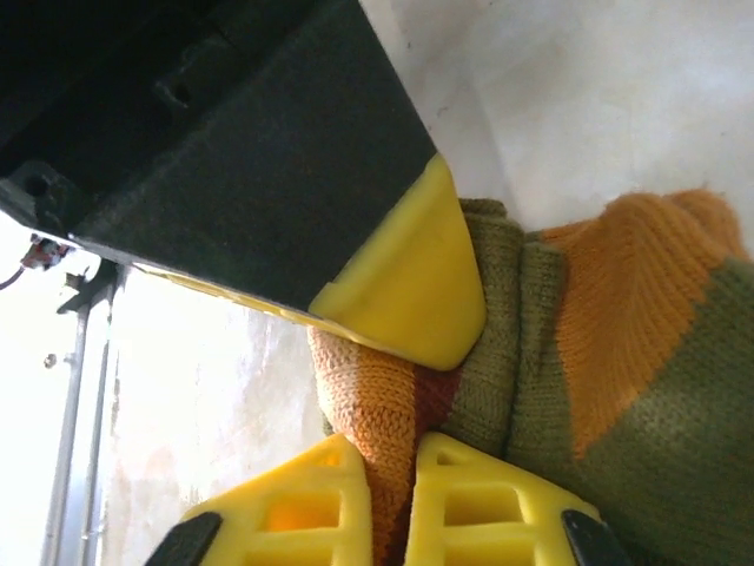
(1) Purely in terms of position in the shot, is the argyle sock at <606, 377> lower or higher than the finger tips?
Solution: Higher.
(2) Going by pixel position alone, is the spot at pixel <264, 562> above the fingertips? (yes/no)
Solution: No.
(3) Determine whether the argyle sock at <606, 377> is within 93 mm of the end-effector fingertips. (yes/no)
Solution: Yes.
